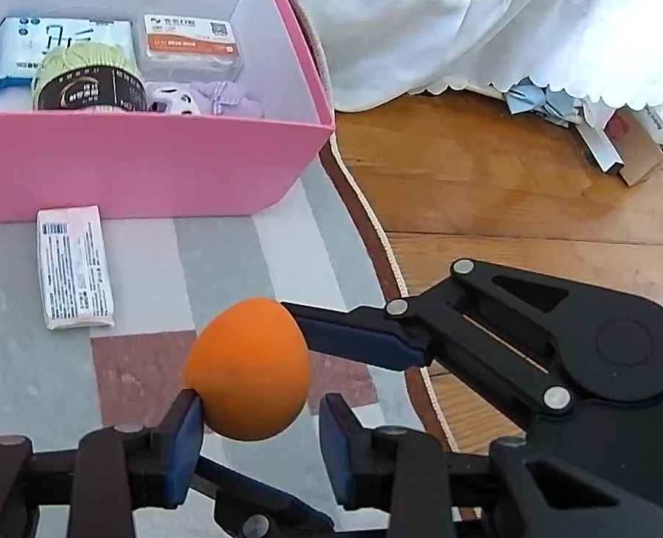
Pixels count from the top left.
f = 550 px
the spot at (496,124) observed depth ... 72 centimeters
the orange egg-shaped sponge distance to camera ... 15 centimeters
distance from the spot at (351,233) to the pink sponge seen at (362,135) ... No pink sponge in view
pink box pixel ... (78,165)
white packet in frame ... Y
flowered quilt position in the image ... Not in frame
